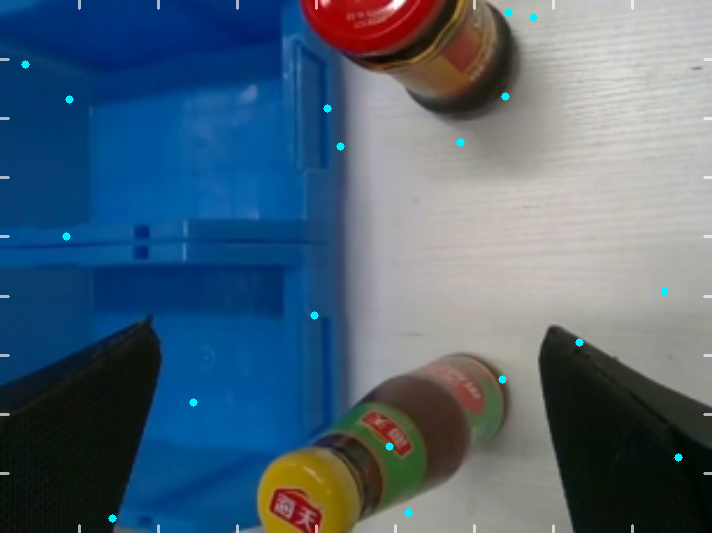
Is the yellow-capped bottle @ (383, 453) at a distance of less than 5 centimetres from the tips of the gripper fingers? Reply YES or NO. NO
